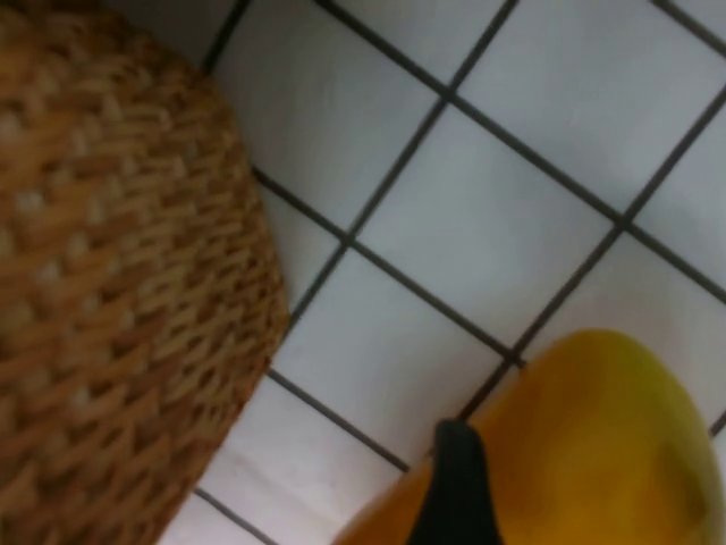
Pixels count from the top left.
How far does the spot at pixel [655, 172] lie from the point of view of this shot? about 162 mm
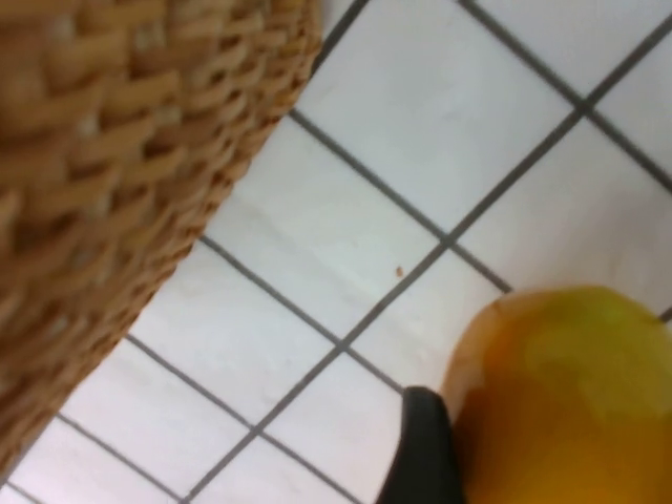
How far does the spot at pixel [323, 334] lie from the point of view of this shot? about 176 mm
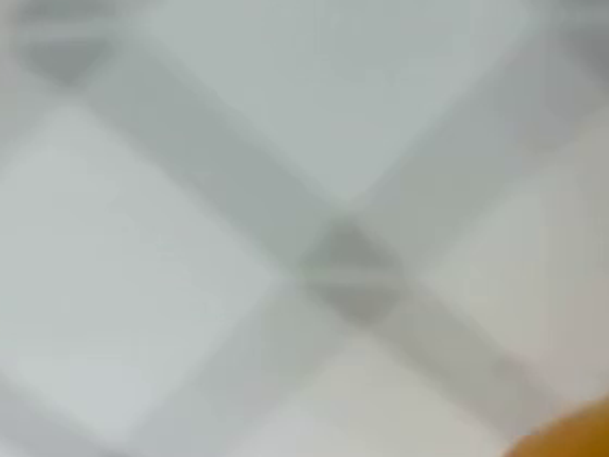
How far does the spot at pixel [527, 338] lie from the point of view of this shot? about 168 mm
